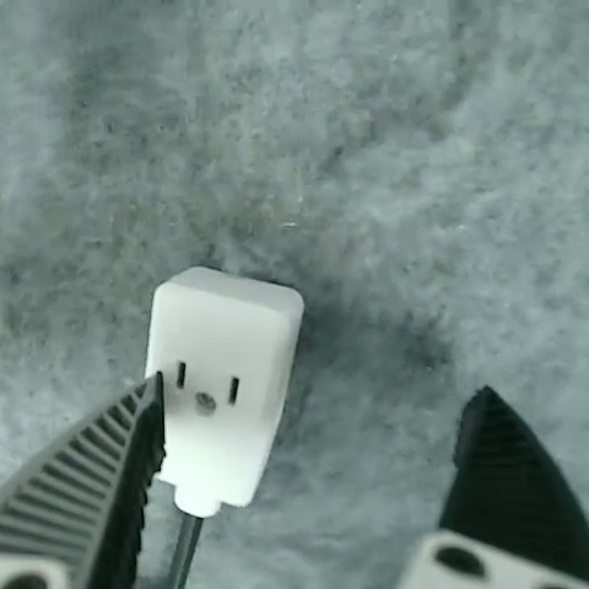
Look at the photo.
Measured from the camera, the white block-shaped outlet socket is 126 millimetres away.
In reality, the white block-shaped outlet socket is 28 millimetres wide.
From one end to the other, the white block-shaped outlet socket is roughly 60 millimetres.
